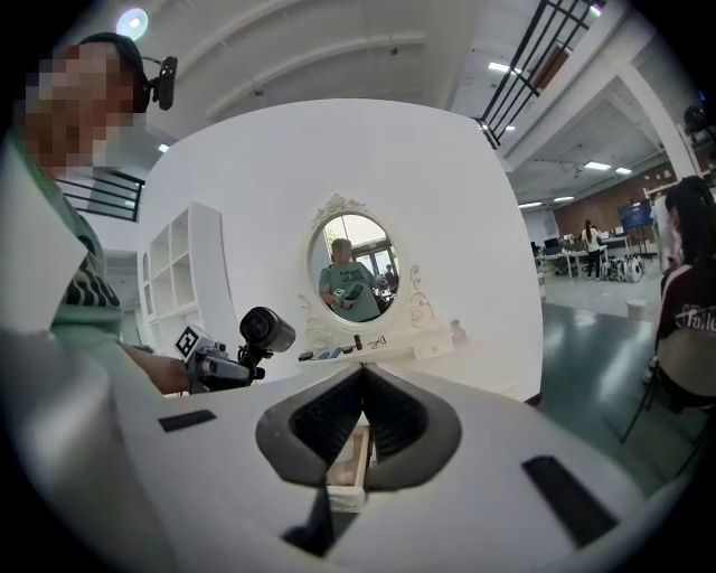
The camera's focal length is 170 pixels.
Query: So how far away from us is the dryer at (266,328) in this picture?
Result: Close to 252 mm.
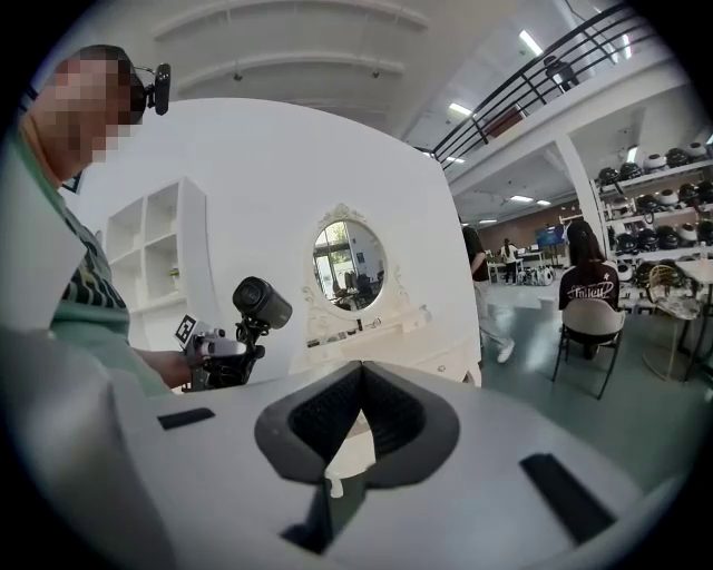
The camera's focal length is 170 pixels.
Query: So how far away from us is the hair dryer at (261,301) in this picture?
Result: Close to 251 mm.
